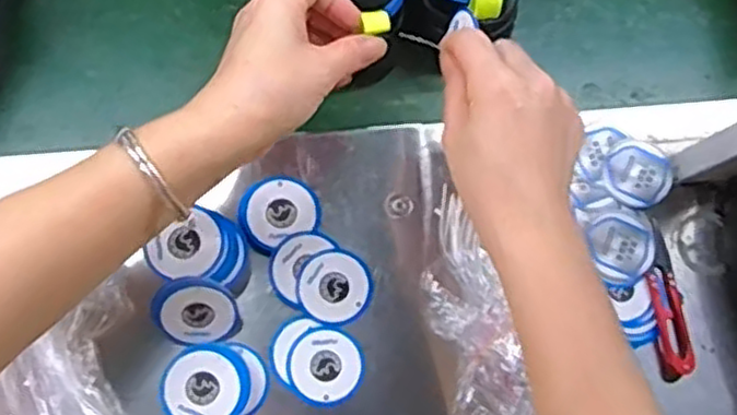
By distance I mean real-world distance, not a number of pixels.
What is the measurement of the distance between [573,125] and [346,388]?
217 millimetres

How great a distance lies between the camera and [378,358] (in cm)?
51.0

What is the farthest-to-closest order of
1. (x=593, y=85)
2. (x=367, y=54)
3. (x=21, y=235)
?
1. (x=593, y=85)
2. (x=367, y=54)
3. (x=21, y=235)

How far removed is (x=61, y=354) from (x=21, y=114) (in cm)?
18.1

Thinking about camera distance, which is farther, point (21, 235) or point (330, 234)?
point (330, 234)

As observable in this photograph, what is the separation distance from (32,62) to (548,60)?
0.375 meters

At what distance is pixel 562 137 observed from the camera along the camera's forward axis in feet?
1.346

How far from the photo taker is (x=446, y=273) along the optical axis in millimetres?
517

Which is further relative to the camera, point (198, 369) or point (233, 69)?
point (198, 369)

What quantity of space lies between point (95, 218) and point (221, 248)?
0.100 m

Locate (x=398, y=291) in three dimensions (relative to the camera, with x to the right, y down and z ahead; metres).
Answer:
(0.020, 0.056, 0.516)

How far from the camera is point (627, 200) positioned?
54.1cm

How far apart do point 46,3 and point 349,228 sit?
0.273 m

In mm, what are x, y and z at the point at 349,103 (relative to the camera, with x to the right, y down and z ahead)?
(-14, -76, 559)

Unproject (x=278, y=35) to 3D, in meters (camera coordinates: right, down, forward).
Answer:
(-0.047, -0.090, 0.402)

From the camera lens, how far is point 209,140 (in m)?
0.393

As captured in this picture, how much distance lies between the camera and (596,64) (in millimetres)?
586

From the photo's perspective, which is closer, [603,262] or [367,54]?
[367,54]

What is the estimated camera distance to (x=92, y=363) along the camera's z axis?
18.65 inches

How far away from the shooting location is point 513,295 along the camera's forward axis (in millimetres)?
396

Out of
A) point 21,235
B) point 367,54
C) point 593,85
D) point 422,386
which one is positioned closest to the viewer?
point 21,235

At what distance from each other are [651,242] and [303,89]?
0.274 m

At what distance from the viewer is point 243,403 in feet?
1.544
